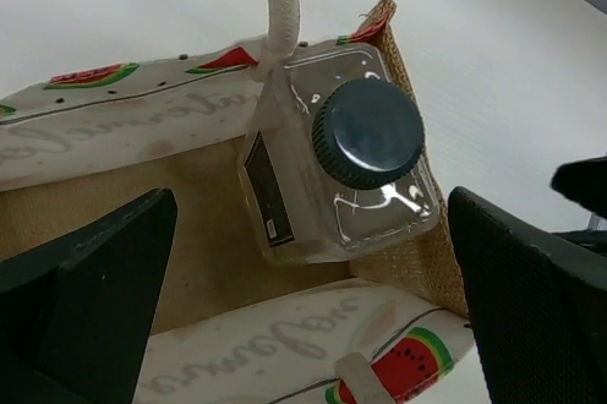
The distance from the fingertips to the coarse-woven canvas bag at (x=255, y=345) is 0.109 m.
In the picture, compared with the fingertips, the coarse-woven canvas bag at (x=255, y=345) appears lower.
